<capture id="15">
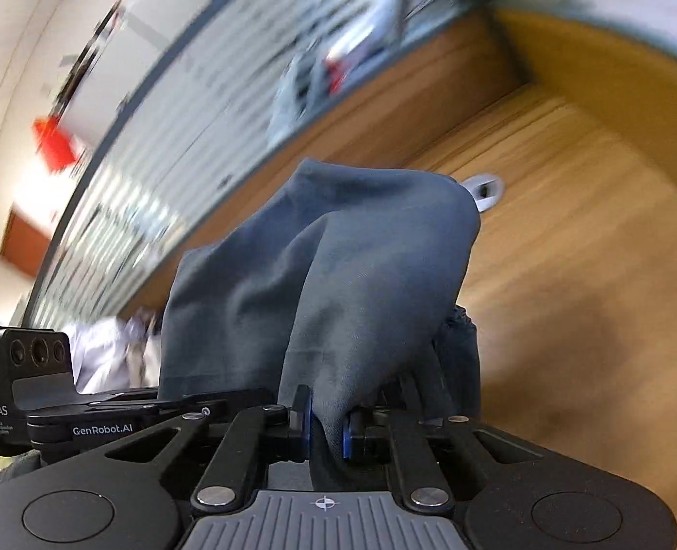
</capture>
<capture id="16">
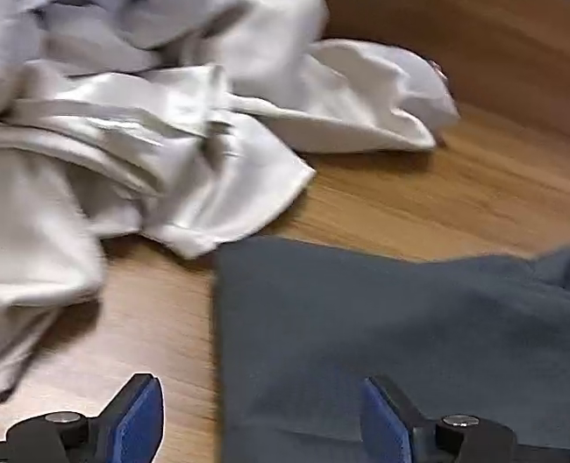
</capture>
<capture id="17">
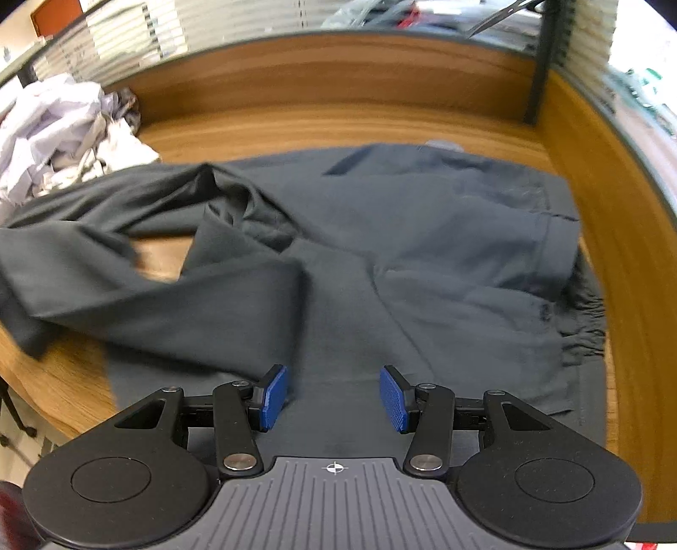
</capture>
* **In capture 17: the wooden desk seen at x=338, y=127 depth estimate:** 42.6 centimeters
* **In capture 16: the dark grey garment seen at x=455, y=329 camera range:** 33.9 centimeters
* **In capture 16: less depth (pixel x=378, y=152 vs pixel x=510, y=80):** pixel x=378, y=152
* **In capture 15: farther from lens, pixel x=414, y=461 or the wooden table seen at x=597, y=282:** the wooden table seen at x=597, y=282
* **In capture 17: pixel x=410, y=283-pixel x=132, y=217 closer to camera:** pixel x=410, y=283
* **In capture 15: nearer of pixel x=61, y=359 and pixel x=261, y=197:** pixel x=61, y=359
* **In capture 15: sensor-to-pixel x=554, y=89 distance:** 35.9 centimeters
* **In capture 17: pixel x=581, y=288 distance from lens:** 22.4 centimeters
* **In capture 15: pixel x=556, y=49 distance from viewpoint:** 28.2 centimeters
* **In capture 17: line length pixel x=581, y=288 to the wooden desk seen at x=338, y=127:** 38.3 centimeters
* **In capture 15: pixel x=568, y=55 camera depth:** 26.8 centimeters
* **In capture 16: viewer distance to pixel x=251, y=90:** 42.3 centimeters
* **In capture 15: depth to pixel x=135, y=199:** 52.9 centimeters
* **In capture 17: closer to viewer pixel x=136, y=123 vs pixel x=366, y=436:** pixel x=366, y=436
